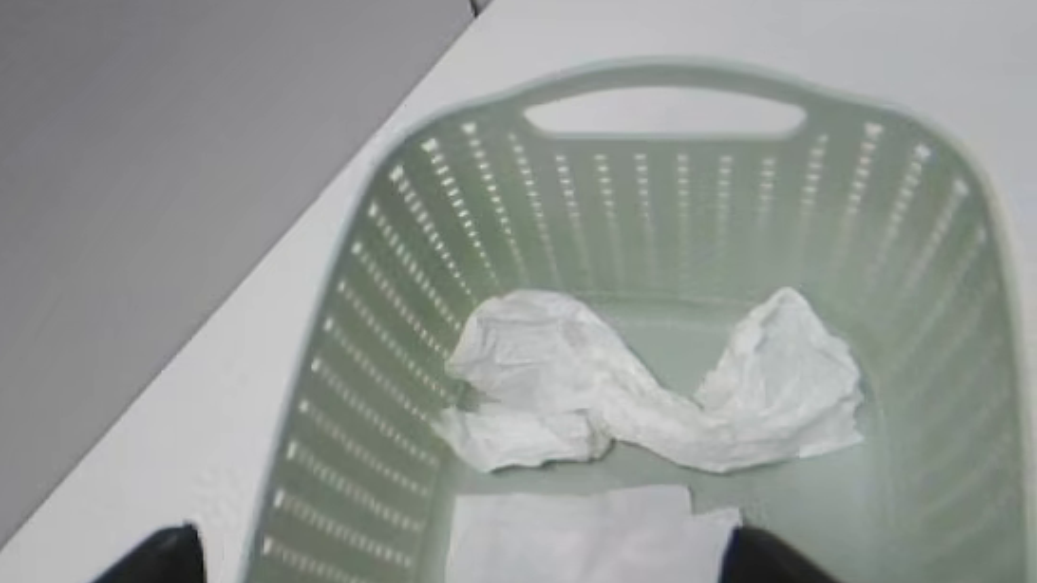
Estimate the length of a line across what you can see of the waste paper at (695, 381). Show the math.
True size ≈ 11.7 cm
Edge pixels: (467, 383), (860, 380)
Apparent size = sqrt((860 - 467)^2 + (383 - 380)^2) = 393 px
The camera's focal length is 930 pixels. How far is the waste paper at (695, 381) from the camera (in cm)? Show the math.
Distance = focal length * true size / apparent size = 930 * 11.7 / 393 = 27.7 cm
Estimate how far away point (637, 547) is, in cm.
25.9
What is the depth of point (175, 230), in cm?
34.5
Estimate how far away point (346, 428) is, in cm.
25.5
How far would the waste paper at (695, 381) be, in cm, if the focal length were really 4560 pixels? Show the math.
Distance = focal length * true size / apparent size = 4560 * 11.7 / 393 = 135.8 cm
